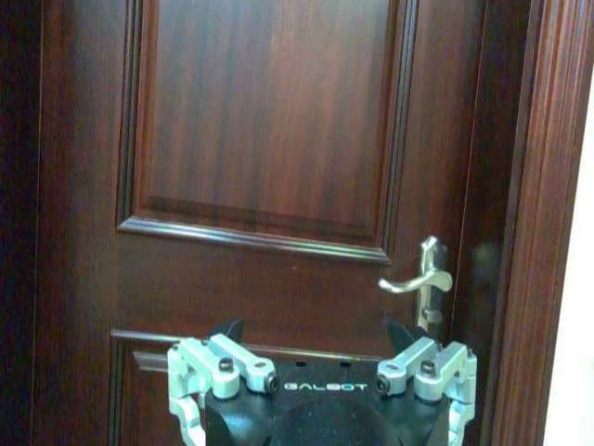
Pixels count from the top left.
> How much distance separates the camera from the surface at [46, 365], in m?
0.524 meters
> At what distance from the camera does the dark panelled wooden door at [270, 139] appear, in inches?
20.8 inches
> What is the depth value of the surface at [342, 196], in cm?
53.8 centimeters
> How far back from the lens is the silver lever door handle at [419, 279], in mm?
510 millimeters
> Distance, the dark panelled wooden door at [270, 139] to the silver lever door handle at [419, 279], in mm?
310 millimeters
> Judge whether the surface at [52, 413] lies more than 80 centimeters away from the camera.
no
